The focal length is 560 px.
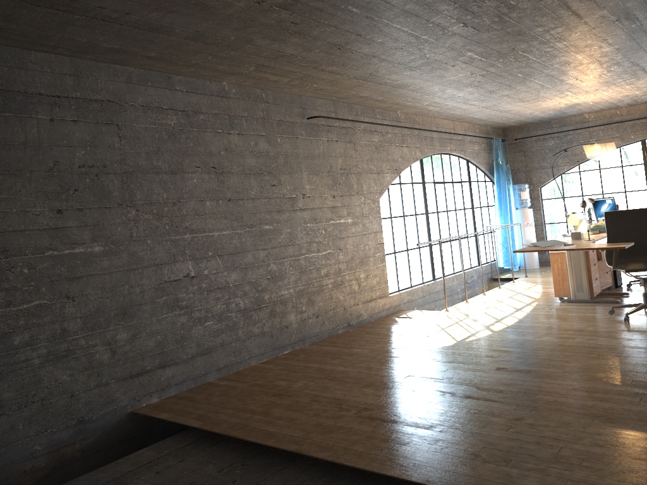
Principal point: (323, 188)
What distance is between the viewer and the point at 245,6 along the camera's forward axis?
3.30 meters

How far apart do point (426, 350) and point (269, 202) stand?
1.95 meters

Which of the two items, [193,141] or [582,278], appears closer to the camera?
[193,141]

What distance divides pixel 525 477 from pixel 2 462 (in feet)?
9.60

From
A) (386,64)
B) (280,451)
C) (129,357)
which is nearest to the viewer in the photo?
(280,451)

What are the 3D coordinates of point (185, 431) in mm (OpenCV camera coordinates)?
(-906, 1597, 3659)

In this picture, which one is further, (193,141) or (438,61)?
(438,61)

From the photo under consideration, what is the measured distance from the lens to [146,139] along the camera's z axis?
14.1 ft

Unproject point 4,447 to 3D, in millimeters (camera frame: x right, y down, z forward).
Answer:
(-1891, 1538, 3308)

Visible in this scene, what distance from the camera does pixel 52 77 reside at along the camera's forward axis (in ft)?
12.4

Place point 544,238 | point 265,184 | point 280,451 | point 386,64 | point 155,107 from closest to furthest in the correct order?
point 280,451
point 155,107
point 386,64
point 265,184
point 544,238

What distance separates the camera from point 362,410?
3494 mm

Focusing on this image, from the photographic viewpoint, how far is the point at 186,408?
3871mm

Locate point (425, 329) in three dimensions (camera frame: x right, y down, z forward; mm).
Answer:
(1034, 1430, 5653)

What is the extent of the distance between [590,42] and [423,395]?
3.34 meters

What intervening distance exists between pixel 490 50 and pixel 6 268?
4.02m

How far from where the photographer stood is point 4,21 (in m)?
3.17

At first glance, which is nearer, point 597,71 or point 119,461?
point 119,461

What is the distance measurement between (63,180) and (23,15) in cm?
112

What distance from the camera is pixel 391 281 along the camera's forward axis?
21.1 metres

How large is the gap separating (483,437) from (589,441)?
0.51 m

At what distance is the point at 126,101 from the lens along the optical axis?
420 cm

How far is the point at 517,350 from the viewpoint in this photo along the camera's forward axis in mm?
4522
